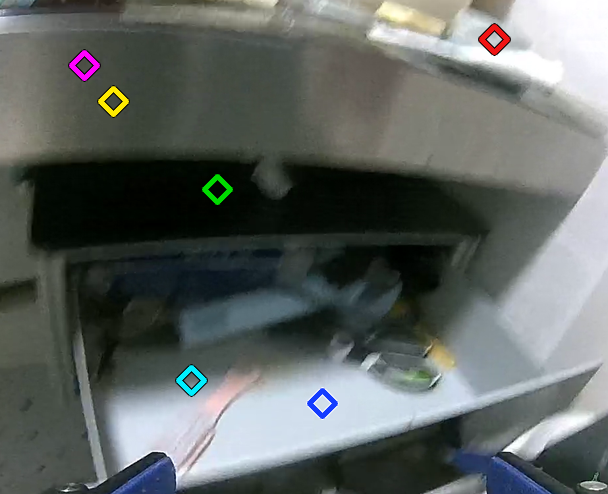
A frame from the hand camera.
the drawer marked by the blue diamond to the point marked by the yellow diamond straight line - 34.5 cm
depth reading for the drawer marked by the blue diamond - 46.0 cm
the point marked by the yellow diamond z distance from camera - 22.5 cm
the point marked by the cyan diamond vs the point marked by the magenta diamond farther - The point marked by the cyan diamond
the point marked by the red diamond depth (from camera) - 43.1 cm
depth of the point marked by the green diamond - 44.1 cm
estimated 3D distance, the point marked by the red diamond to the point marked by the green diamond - 30.5 cm
